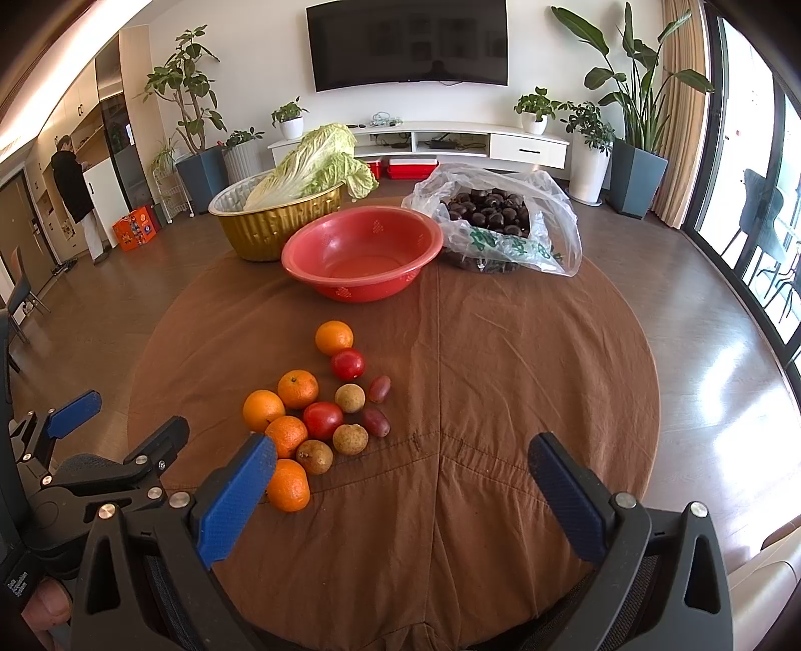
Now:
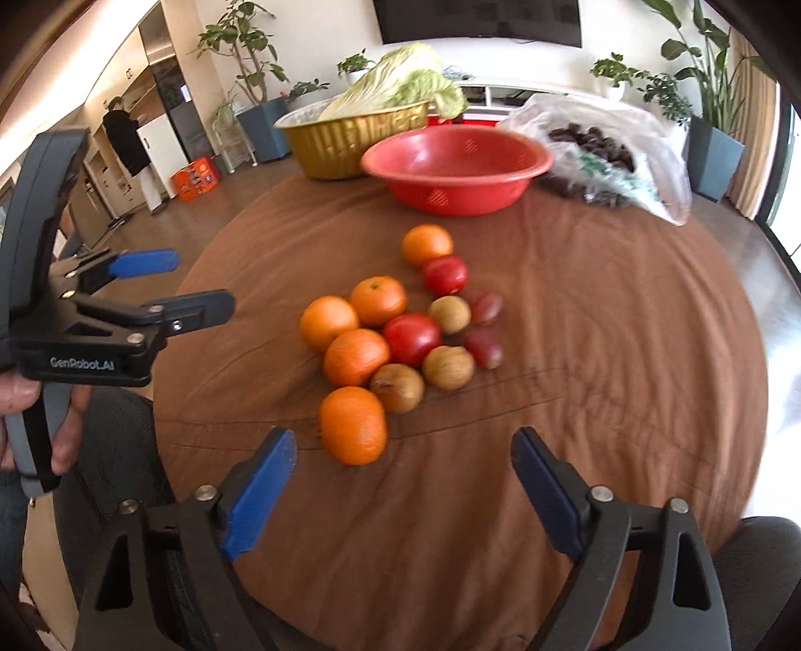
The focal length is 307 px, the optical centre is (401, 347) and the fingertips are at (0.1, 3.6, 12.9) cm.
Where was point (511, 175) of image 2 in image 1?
[404, 267]
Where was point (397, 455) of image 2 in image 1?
[321, 503]
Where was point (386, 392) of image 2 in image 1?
[307, 462]
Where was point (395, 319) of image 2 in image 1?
[310, 406]
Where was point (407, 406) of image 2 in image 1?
[323, 469]
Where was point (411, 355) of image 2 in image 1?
[323, 433]
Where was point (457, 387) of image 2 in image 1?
[358, 453]
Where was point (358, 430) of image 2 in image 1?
[290, 489]
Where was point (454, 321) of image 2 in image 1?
[352, 405]
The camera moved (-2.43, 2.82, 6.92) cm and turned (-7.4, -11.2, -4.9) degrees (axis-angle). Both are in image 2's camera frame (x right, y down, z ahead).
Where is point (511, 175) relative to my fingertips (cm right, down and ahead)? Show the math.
In image 1: (404, 267)
Lens distortion: too large to triangulate
Estimated depth ≈ 20.8 cm
Right of the camera ≈ 8.9 cm
Down from the camera ≈ -13.9 cm
Offset = (right, down, depth) − fingertips = (8.9, -13.9, 20.8) − (0.1, 3.6, 12.9) = (8.8, -17.5, 7.9) cm
Between the fingers? no
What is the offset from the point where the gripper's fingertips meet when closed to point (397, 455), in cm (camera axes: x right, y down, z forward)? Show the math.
In image 1: (321, 503)
Lens distortion: too large to triangulate
Estimated depth ≈ 15.4 cm
Right of the camera ≈ -0.2 cm
Down from the camera ≈ 5.7 cm
Offset = (right, down, depth) − fingertips = (-0.2, 5.7, 15.4) − (0.1, 3.6, 12.9) = (-0.3, 2.1, 2.5) cm
Between the fingers? no
